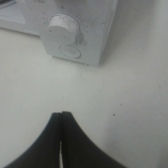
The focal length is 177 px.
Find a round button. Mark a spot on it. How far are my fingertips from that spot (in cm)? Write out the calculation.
Where the fingertips would meet: pixel (60, 124), depth: about 12.0 cm
Round button: pixel (70, 51), depth: about 27.9 cm
Ahead = object depth - fingertip depth = 27.9 - 12.0 = 15.9 cm
Right of the fingertips: about 1.5 cm
Down from the fingertips: about -7.4 cm
Distance = sqrt(ahead^2 + right^2 + down^2) = sqrt(15.9^2 + 1.5^2 + (-7.4)^2) = 17.6 cm
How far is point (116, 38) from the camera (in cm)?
33.2
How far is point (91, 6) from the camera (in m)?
0.180
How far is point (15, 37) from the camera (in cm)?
36.2
